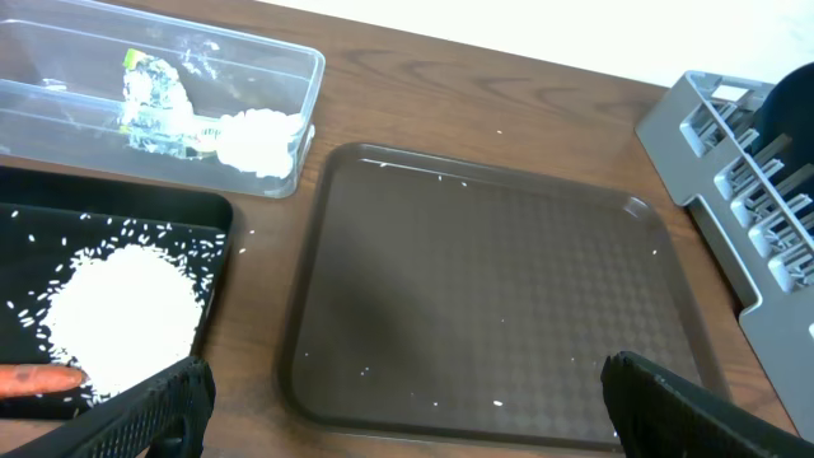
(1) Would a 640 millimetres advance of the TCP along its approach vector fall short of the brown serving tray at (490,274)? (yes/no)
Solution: no
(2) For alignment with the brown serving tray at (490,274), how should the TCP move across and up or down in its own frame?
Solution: Move the gripper 81 millimetres right and 151 millimetres down.
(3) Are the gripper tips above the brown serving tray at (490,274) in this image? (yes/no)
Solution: No.
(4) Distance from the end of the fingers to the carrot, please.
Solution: Roughly 318 millimetres.
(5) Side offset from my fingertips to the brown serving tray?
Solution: For the brown serving tray: 81 millimetres right.
